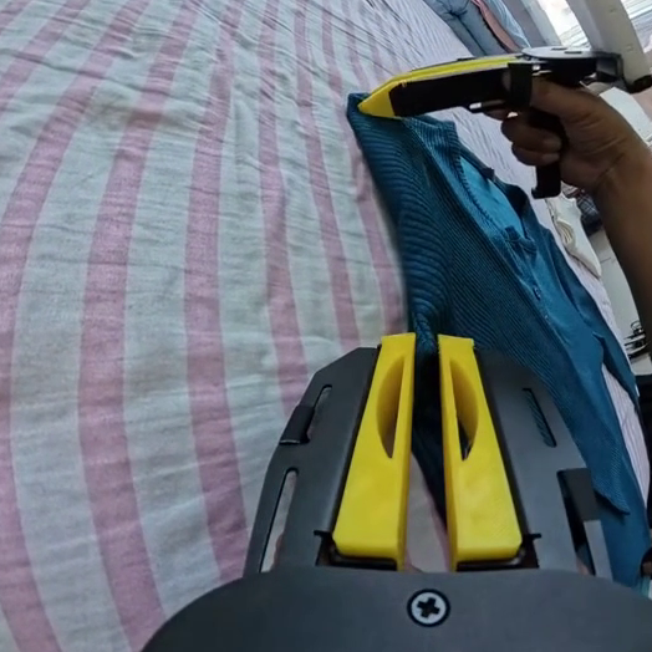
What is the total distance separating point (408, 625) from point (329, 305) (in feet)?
0.615

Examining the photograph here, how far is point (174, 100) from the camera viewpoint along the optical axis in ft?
0.657

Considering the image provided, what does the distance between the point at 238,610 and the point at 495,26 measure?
2.058 metres

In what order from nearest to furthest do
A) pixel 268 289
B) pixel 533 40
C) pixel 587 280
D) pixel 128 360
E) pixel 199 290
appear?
pixel 128 360 < pixel 199 290 < pixel 268 289 < pixel 587 280 < pixel 533 40

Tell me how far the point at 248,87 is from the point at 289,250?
6.25 inches

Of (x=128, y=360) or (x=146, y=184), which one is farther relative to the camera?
(x=146, y=184)

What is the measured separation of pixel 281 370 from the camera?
0.596ft

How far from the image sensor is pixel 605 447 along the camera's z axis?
47.4 cm

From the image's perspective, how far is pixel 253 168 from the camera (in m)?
0.225

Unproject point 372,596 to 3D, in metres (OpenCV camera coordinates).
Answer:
(0.005, 0.045, 0.047)

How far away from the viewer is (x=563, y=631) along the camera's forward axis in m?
0.033

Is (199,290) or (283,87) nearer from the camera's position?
(199,290)

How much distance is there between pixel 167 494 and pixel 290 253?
149mm

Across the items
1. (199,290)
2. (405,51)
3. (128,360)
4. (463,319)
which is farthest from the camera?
(405,51)

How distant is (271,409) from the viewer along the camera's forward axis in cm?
16.9

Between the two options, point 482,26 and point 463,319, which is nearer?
point 463,319

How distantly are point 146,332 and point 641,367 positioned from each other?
247.2 cm

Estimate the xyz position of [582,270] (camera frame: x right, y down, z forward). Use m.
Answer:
(0.868, -0.204, 0.970)

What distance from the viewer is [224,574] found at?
0.407 ft

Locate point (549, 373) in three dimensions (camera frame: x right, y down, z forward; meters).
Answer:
(0.278, 0.060, 0.375)

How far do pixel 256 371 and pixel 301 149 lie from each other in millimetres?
190

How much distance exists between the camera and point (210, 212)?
0.191 meters

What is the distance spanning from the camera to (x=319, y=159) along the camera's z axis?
277mm
